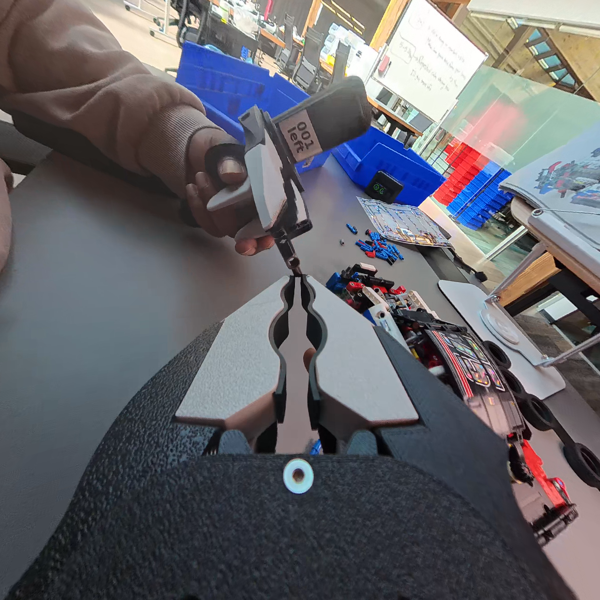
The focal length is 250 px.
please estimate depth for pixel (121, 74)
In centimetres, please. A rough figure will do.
22cm
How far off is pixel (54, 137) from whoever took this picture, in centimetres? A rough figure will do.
25cm
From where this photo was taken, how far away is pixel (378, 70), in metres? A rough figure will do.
2.38m
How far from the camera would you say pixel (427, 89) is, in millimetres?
2504mm
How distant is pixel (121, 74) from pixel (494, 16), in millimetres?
6497mm
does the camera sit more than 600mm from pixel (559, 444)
no
